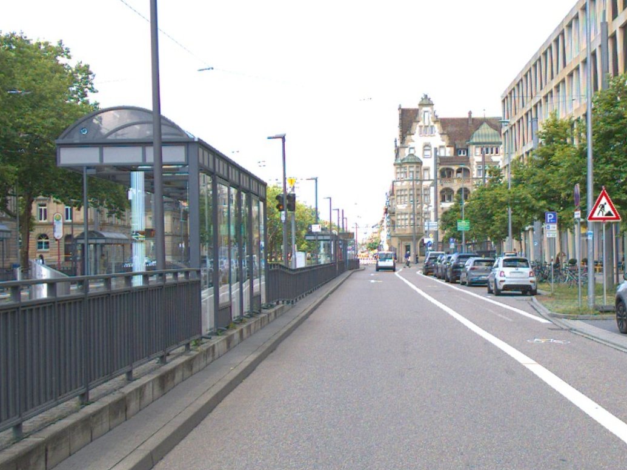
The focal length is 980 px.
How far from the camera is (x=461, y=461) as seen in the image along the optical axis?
735 centimetres

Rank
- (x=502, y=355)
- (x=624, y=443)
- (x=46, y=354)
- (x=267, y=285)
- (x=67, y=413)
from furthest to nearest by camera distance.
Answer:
1. (x=267, y=285)
2. (x=502, y=355)
3. (x=624, y=443)
4. (x=67, y=413)
5. (x=46, y=354)

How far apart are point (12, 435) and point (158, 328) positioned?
155 inches

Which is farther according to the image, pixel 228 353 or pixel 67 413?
pixel 228 353

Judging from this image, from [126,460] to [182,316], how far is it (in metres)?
4.77

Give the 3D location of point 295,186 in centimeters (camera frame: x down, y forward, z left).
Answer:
(-146, 3105, 56)

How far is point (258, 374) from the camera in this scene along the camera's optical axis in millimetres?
12664

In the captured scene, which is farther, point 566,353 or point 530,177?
point 530,177

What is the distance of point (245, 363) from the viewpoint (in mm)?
12891

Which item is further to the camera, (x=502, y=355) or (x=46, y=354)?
(x=502, y=355)

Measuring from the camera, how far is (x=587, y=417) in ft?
30.5

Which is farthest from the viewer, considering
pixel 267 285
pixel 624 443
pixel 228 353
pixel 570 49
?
pixel 570 49

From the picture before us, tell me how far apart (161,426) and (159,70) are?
478cm

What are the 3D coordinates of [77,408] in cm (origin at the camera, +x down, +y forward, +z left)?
(125, 753, 177)

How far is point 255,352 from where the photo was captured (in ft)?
46.8

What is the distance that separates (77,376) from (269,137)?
21143mm

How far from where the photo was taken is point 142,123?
13.0 m

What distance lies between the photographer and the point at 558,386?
37.3 feet

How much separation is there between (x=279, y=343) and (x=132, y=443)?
9.12m

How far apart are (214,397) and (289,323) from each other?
10.4 metres

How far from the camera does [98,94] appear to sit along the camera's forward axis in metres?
80.1

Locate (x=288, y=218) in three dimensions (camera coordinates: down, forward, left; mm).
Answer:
(-453, 28336, 710)

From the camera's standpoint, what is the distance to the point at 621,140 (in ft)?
115
